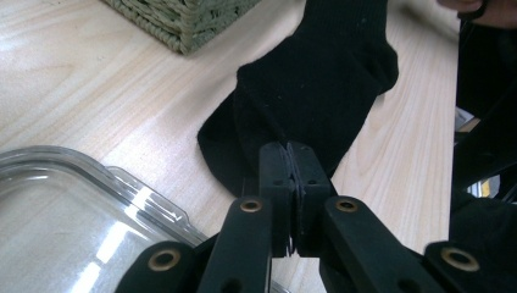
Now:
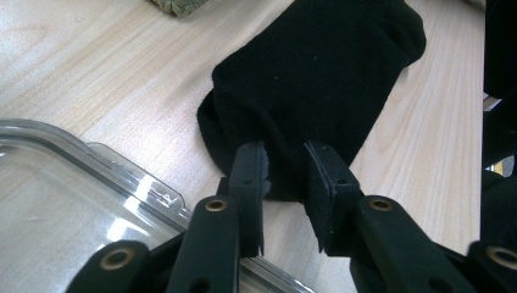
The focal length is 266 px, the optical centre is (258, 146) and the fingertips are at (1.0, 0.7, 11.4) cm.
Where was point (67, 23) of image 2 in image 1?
[90, 62]
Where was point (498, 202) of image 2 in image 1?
[469, 220]
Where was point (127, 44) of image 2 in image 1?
[140, 79]
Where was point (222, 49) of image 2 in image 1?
[222, 83]
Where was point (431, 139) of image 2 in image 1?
[405, 164]
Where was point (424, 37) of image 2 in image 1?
[397, 70]
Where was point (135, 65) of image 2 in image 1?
[147, 97]
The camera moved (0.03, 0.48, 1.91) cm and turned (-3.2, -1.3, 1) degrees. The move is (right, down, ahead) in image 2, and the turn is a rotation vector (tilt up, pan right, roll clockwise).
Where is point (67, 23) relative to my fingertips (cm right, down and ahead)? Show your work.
Same point in image 1: (90, 62)
Lens distortion: small
With the camera's turn undone = (90, 62) rotated by (3.2, 1.3, -1) degrees = (94, 50)
Disparity in x = 94 - 67 = 27 px
Pixels from centre = 94 - 258 = -164 px
Depth = (focal length * move right - pixels from centre * move ahead) / disparity = (266 * 0.03 - (-164) * 1.91) / 27 = (7.98 - (-313.24)) / 27 = 321.22 / 27 = 11.9 cm
Right of the camera ~ -8.7 cm
Down from the camera ~ -5.6 cm
From the fingertips = (right, down, depth) - fingertips = (-8.7, -5.6, 11.9) - (1.0, 0.7, 11.4) = (-9.7, -6.3, 0.5) cm
Would closing now pinch that exact spot? no
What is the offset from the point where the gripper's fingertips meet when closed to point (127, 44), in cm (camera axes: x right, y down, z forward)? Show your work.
Same point in image 1: (140, 79)
Lens distortion: small
With the camera's turn undone = (140, 79) rotated by (3.2, 1.3, -1) degrees = (144, 66)
Disparity in y = 66 - 44 = 22 px
Pixels from centre = 66 - 146 = -80 px
Depth = (focal length * move down - pixels from centre * move ahead) / disparity = (266 * 0.48 - (-80) * 1.91) / 22 = (127.68 - (-152.8)) / 22 = 280.48 / 22 = 12.7 cm
Right of the camera = (x - centre x) * depth / focal length = (127 - 258) * 12.7 / 266 = -6.3 cm
Down from the camera = (y - centre y) * depth / focal length = (44 - 146) * 12.7 / 266 = -4.9 cm
From the fingertips = (right, down, depth) - fingertips = (-6.3, -4.9, 12.7) - (1.0, 0.7, 11.4) = (-7.3, -5.6, 1.3) cm
Would closing now pinch that exact spot? no
